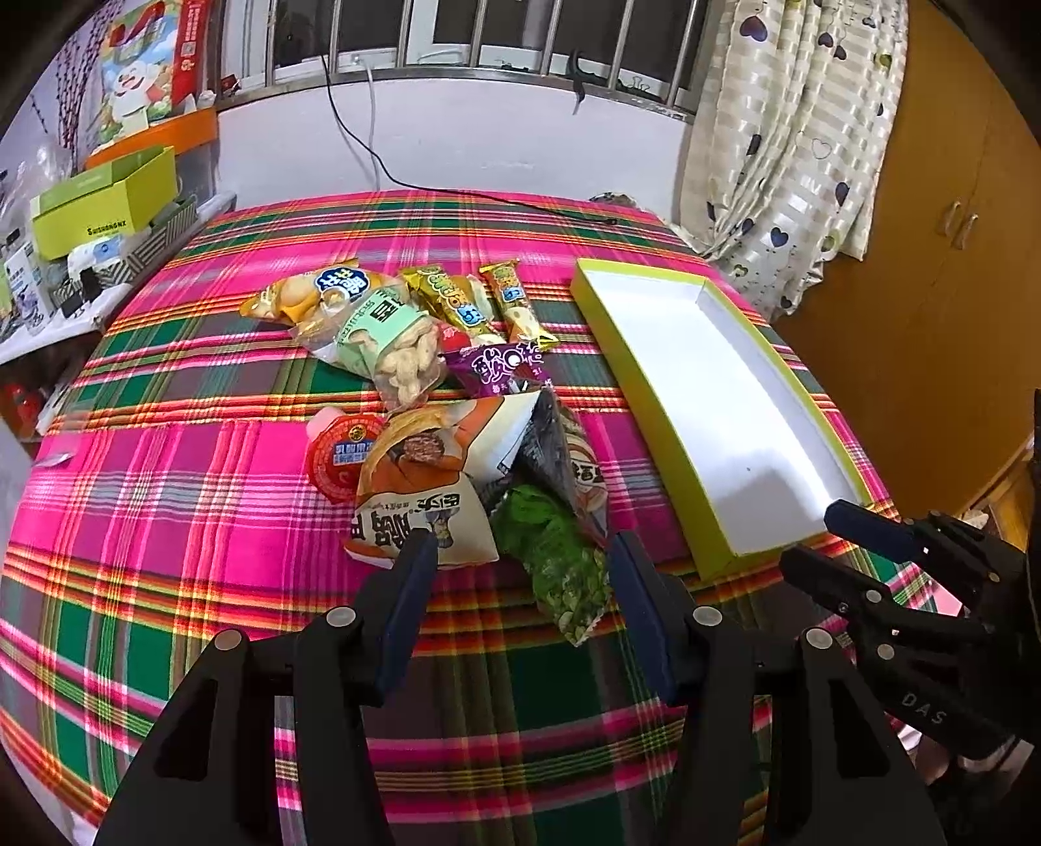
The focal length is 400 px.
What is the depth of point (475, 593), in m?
0.172
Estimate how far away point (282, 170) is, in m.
0.593
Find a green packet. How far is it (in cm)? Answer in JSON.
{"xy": [537, 530], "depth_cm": 15.6}
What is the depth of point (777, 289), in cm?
82.9
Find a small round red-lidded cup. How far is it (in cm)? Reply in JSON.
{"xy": [341, 438], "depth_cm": 16.9}
